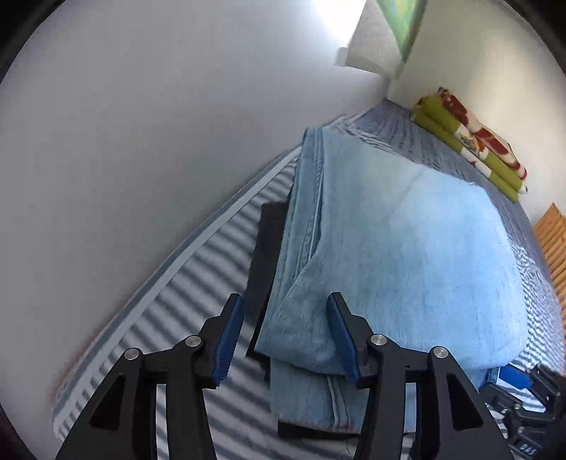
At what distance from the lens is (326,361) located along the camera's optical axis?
0.347ft

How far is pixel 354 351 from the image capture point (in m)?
0.073

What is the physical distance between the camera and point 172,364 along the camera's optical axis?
62 mm

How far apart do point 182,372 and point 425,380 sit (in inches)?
3.56

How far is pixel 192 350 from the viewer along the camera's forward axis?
7.0 centimetres

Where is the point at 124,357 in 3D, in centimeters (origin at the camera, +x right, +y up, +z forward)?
(-6.3, -4.7, 5.9)

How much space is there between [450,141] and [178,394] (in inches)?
62.98

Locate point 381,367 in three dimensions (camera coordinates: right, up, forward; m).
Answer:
(0.034, -0.045, 0.060)

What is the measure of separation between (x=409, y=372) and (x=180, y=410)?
3.09 inches

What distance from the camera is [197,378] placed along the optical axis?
62 millimetres

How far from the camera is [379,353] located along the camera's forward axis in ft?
0.221

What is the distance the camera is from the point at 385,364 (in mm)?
60

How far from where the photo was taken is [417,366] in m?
0.060

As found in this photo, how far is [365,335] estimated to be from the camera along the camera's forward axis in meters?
0.080

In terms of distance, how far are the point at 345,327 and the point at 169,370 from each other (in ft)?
0.242

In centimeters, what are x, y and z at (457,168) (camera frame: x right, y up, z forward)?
(93.6, 37.5, 83.5)
